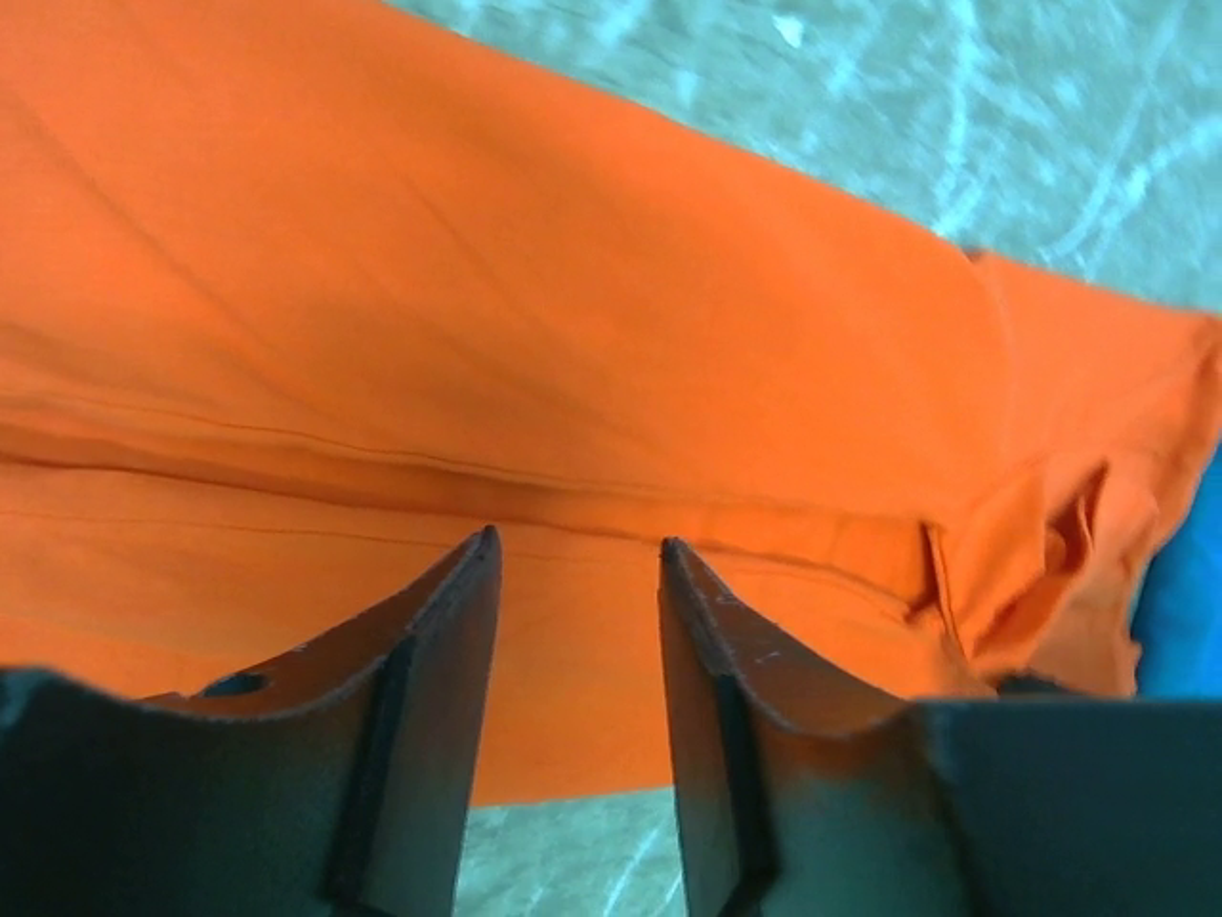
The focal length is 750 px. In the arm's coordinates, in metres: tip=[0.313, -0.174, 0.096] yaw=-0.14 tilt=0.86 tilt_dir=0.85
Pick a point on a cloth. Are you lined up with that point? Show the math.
Cloth: pixel (363, 287)
Where the gripper would land, going straight down: (442, 477)
Gap right in the picture ~ -0.020 m
Gap up in the picture ~ 0.054 m
Picture right, in the arm's axes = (cos(yaw), sin(yaw)) = (cos(-0.14), sin(-0.14)) = (0.990, -0.140)
Picture up, in the arm's axes = (-sin(yaw), cos(yaw)) = (0.140, 0.990)
Move = gap right * picture right + gap up * picture up = -0.020 * (0.990, -0.140) + 0.054 * (0.140, 0.990) = (-0.012, 0.056) m
Goal = tip + move = (0.313, -0.174) + (-0.012, 0.056) = (0.301, -0.118) m
Length of the move = sqrt((-0.012)**2 + 0.056**2) = 0.057 m
Lined up (within 0.02 m)? 0.057 >= 0.02, so no
